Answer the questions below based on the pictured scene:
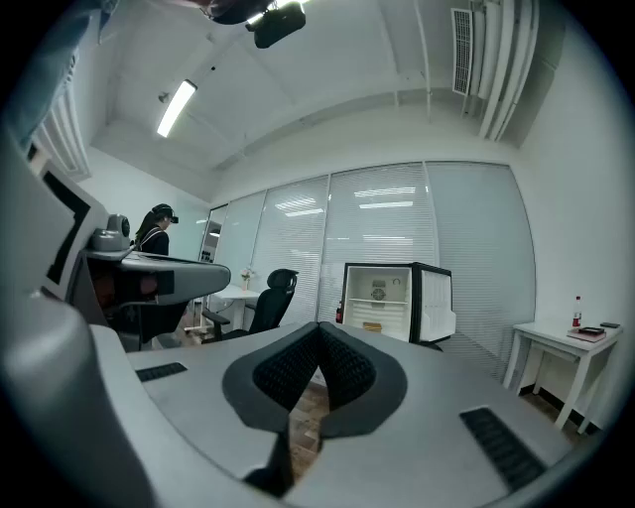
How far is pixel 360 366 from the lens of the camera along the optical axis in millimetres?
64

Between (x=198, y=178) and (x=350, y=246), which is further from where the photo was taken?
(x=198, y=178)

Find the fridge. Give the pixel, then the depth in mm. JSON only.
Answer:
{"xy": [386, 297], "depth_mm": 973}

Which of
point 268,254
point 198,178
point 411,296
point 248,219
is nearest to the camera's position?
point 411,296

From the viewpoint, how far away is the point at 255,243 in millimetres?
2092

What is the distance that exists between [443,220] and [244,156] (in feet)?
11.51

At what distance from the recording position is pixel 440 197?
115.5 cm

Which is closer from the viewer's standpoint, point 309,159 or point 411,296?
point 411,296

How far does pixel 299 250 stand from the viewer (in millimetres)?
1722

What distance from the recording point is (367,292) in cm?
103.8

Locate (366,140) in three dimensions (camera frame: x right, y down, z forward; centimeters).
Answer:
(60.9, -140.5, 160.0)

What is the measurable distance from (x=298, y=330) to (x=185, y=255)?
12.984 feet

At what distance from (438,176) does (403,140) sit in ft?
2.03

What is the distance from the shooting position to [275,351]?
6.6 centimetres

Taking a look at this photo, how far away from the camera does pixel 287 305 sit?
1.24 m

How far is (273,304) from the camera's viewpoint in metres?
1.00

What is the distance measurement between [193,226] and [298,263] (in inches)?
117.81

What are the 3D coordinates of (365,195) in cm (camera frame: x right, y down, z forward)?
(49.9, -58.8, 149.9)
